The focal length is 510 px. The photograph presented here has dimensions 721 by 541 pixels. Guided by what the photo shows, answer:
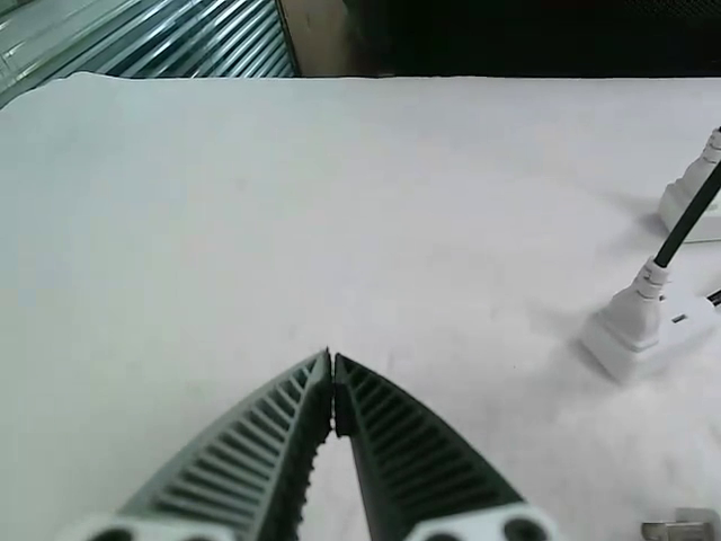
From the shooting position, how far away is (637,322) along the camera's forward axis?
0.178 m

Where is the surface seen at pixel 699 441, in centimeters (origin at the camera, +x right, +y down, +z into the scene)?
(12.1, 6.1, 17.7)

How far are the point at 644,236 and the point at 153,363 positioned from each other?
0.731ft

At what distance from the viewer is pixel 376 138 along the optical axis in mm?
293

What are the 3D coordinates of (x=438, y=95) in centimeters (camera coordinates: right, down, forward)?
(5.5, -10.3, 31.2)

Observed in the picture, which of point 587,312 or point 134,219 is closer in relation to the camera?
point 587,312

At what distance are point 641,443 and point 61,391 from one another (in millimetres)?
222

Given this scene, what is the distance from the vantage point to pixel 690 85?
29.9 centimetres

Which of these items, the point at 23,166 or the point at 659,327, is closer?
the point at 659,327

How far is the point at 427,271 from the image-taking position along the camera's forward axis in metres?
0.232

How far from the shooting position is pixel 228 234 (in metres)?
0.258

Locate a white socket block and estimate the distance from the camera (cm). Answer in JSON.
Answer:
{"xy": [617, 353], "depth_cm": 19.0}

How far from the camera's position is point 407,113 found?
0.305 metres

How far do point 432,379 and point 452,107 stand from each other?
175 mm

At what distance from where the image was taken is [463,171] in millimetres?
270

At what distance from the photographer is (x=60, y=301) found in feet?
0.791

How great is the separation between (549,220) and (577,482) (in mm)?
120
